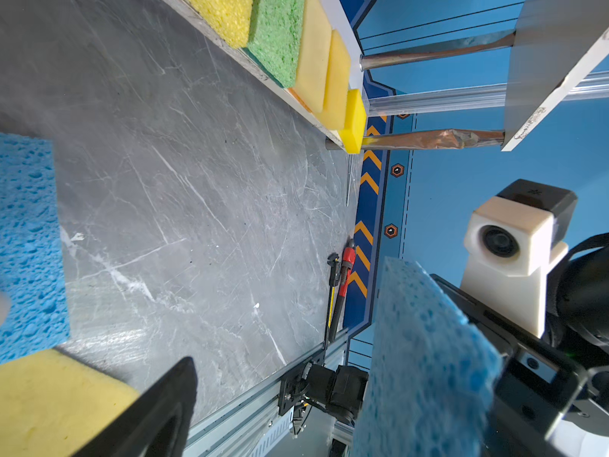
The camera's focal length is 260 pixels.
Would telling the robot to swing its gripper leftward in the camera frame send it away from it or toward it, with respect to the pale yellow sponge seen at [38, 405]? toward it
Which half of the photo would a careless crop have to discard to lose the pale yellow sponge seen at [38, 405], right or left? left
Which of the blue sponge seen at [23, 191] or the pale yellow sponge seen at [38, 405] leaves more empty space between itself and the top of the image? the pale yellow sponge
To put the blue sponge seen at [23, 191] at the image centre by turning the camera, should the camera turn right or left? left
